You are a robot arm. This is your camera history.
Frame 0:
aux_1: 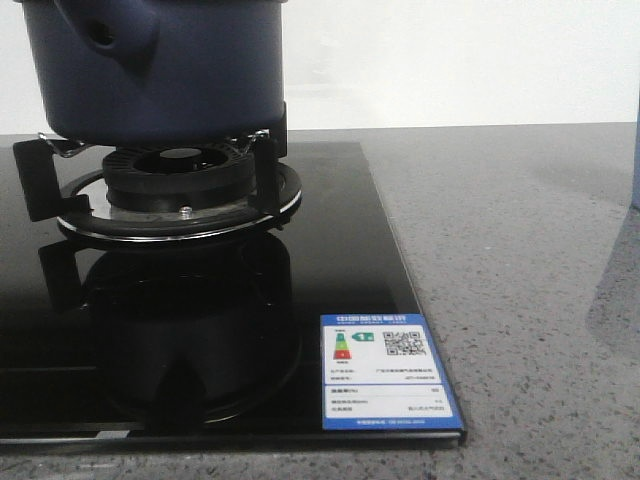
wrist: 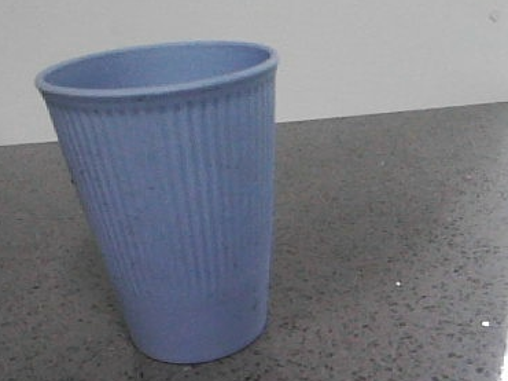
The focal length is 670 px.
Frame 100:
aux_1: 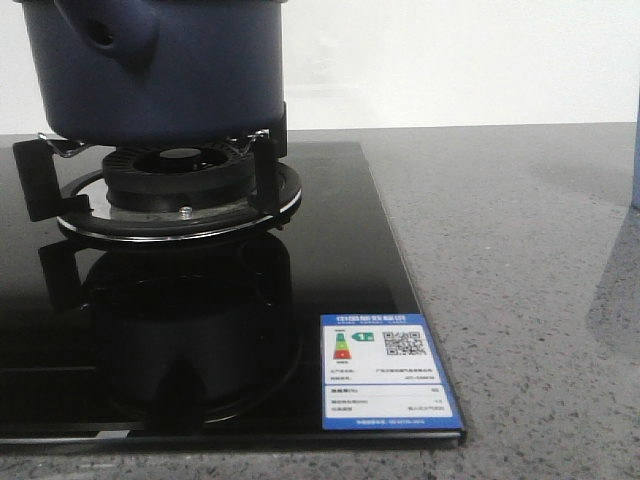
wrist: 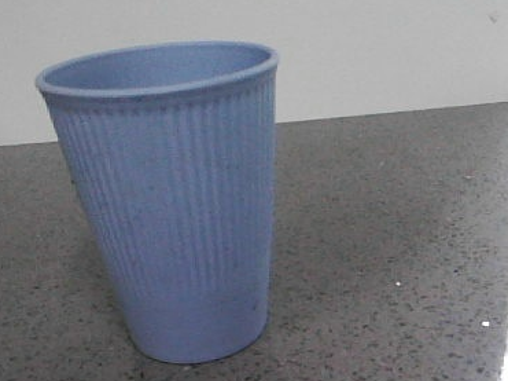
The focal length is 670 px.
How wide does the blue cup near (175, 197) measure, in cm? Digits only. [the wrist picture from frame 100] 6.8
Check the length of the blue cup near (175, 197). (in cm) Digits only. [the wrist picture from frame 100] 12.6
